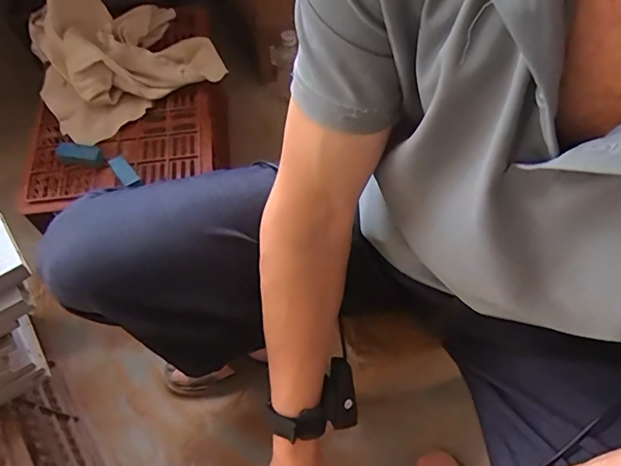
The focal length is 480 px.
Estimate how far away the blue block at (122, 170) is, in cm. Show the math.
Edge pixels: (113, 157), (135, 186)
Physical span ≈ 5.6 cm
Span in pixels = √((135 - 113)² + (186 - 157)²) = 36 px
Depth = focal length × physical span / span in pixels = 480 × 5.6 / 36 = 74.7 cm
